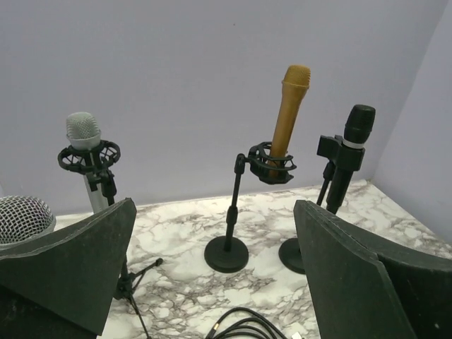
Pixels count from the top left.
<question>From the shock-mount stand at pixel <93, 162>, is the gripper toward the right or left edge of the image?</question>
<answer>right</answer>
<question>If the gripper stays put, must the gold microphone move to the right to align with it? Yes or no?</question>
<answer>No</answer>
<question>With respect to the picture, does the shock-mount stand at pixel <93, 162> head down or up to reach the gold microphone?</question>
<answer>up</answer>
